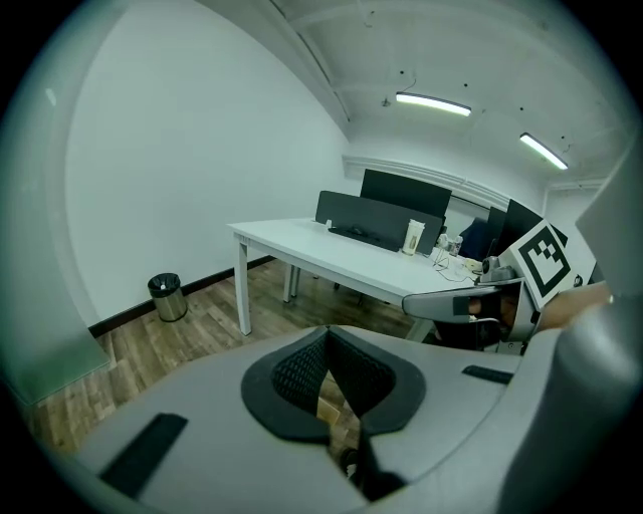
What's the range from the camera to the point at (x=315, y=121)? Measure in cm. 190.8 cm.
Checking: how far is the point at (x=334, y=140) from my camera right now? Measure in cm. 253.9 cm.
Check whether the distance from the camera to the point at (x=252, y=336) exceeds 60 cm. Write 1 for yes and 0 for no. 1
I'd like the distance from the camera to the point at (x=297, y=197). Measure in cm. 214.9 cm.
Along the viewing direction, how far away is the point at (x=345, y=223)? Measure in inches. 40.3 in.
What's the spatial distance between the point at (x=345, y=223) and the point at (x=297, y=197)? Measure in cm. 140.1 cm.
